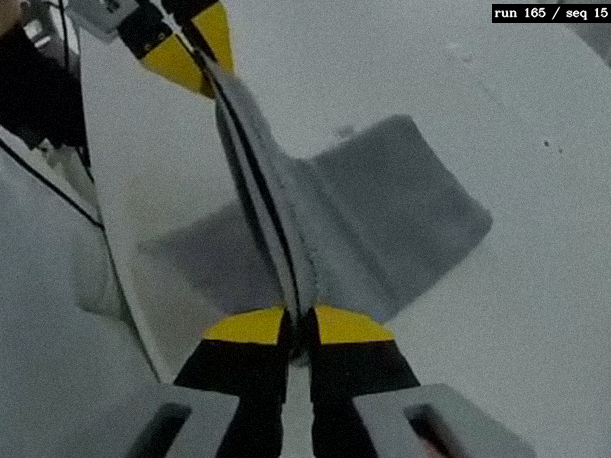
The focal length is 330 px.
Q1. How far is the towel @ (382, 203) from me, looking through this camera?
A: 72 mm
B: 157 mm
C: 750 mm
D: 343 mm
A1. D

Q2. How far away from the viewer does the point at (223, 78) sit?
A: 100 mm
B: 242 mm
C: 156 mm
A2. C

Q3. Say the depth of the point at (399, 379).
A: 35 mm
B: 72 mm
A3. B

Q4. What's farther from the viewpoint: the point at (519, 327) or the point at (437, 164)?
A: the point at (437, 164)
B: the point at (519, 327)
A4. A

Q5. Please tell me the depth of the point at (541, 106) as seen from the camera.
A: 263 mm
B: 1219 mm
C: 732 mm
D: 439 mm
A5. D

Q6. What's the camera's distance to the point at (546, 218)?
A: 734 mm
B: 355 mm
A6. B

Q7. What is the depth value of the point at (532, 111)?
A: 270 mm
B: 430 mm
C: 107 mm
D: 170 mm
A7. B

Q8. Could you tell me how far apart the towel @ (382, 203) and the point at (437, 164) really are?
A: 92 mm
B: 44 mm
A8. A

